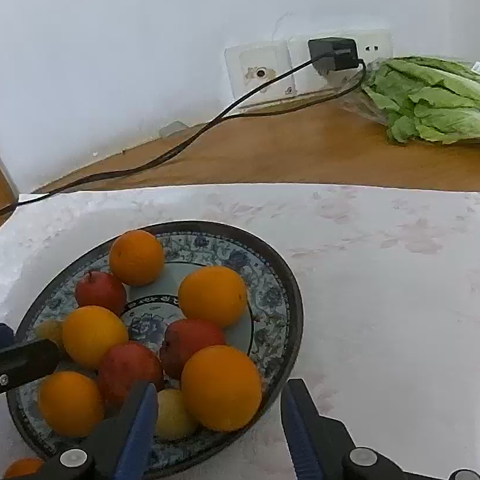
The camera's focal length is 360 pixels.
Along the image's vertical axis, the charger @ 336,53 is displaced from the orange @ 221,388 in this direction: up.
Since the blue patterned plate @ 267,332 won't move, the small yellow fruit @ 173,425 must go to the right in the image to meet it.
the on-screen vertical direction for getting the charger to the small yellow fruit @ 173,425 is down
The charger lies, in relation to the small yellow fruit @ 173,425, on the right side of it in the image.
